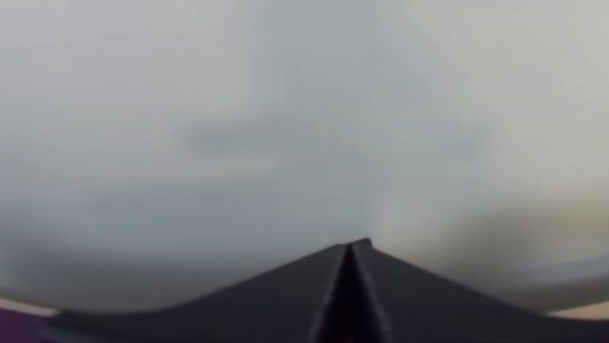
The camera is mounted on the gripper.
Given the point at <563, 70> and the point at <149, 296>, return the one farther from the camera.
the point at <149, 296>
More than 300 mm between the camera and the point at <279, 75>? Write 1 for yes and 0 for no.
0
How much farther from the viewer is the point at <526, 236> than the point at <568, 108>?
~83 mm
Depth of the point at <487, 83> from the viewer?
~208 mm
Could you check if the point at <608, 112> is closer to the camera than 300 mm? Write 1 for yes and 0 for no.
1
